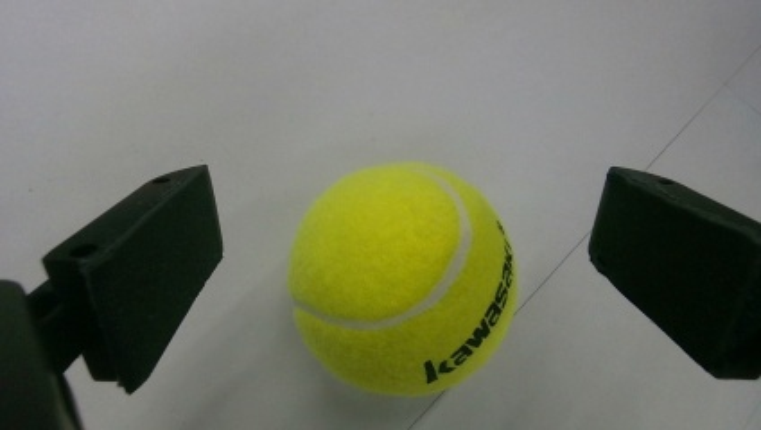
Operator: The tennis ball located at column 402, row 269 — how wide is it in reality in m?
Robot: Something like 0.056 metres.
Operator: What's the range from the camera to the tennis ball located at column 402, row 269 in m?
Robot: About 0.085 metres from the camera.
